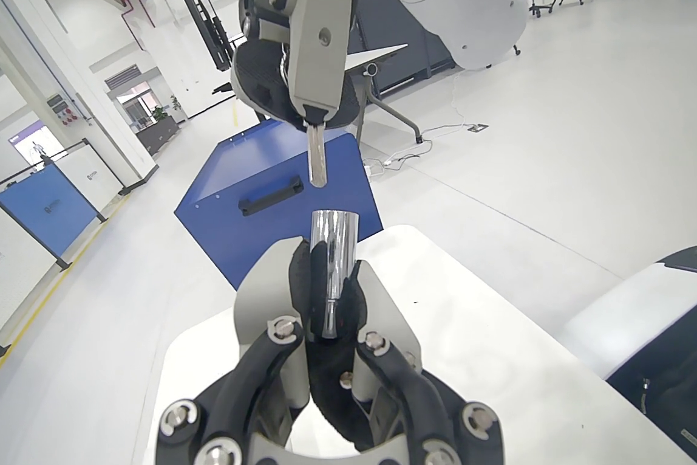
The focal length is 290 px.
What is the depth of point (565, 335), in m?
0.589
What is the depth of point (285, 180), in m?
0.602
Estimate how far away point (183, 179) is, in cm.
456.4
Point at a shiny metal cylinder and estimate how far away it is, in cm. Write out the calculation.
Position in the image: (336, 228)
Edges: (327, 337), (335, 210)
Size in pixels = sqrt((335 - 327)^2 + (337 - 210)^2) = 127 px
Actual size ≈ 5.0 cm
Depth = focal length * actual size / size in pixels = 290 * 5.0 / 127 = 11.4 cm
